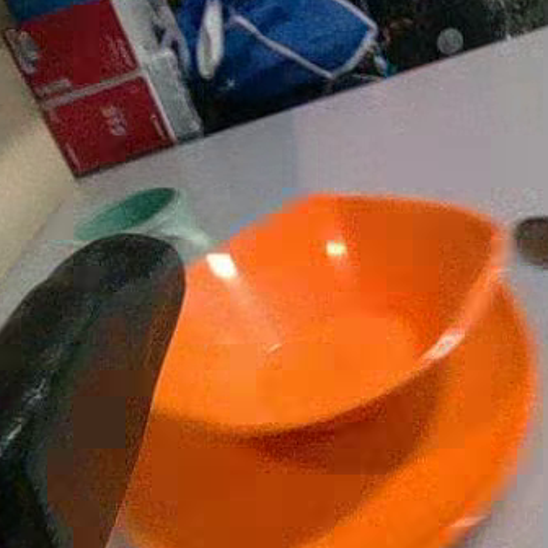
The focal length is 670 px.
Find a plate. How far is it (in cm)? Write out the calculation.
Pixel: (307, 516)
Edge pixels: (137, 547), (532, 405)
Span in the image = sqrt((532 - 137)^2 + (547 - 405)^2) = 420 px
Actual span ≈ 16.5 cm
Distance from the camera = focal length * actual span / span in the image = 670 * 16.5 / 420 = 26.3 cm
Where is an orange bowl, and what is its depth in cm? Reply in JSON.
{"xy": [343, 294], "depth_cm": 35.7}
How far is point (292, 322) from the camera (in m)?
0.348
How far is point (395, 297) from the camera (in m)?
0.343
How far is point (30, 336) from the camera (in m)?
0.067
